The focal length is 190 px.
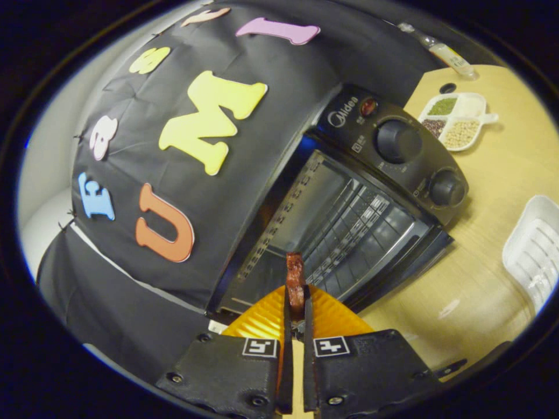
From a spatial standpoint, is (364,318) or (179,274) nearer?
(364,318)

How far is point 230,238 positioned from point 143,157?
0.511m

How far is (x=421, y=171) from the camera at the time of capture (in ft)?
0.389

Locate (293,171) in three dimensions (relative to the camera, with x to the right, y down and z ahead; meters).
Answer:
(0.010, -0.032, 0.136)

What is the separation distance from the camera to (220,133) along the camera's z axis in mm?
523

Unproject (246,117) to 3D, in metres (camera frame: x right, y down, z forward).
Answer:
(-0.106, -0.319, 0.497)

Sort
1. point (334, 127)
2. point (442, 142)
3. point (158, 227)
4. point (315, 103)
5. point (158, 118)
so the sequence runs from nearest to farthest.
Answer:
point (334, 127)
point (442, 142)
point (315, 103)
point (158, 118)
point (158, 227)

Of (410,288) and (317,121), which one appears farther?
(410,288)

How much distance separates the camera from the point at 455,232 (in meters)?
0.140

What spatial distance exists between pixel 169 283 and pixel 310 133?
949mm

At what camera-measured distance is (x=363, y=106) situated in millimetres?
104

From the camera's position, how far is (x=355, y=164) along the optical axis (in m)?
0.129

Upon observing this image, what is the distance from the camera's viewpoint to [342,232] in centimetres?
29.9

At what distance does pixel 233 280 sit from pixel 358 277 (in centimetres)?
15.5

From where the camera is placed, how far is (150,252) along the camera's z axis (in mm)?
683

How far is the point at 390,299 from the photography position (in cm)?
18.0

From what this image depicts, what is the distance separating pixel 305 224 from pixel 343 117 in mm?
309
